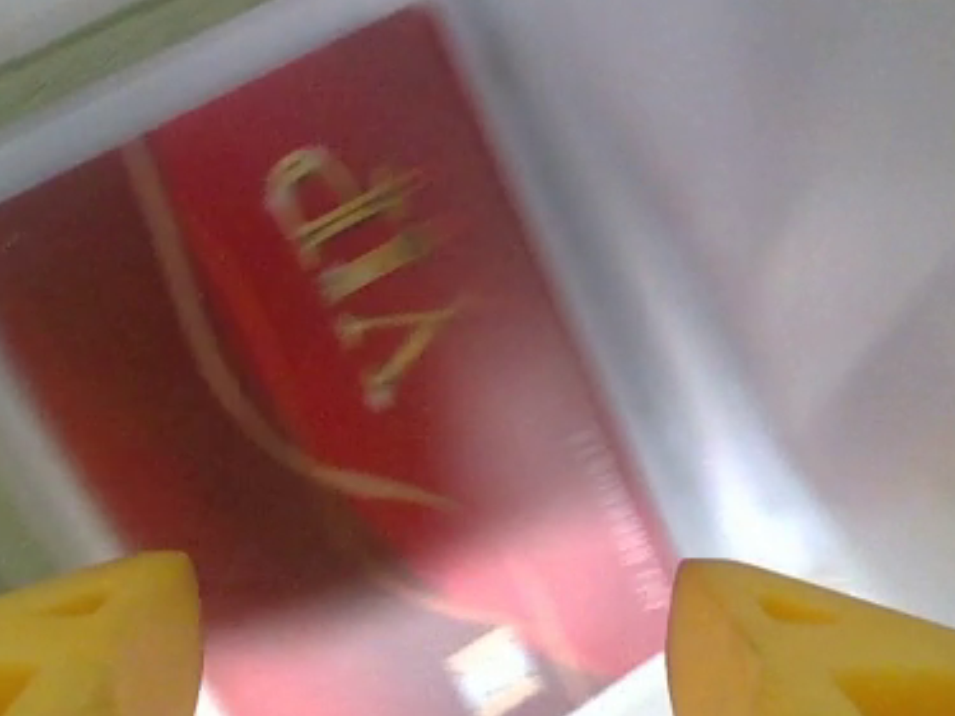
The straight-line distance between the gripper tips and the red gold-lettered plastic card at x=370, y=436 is 0.029 metres.
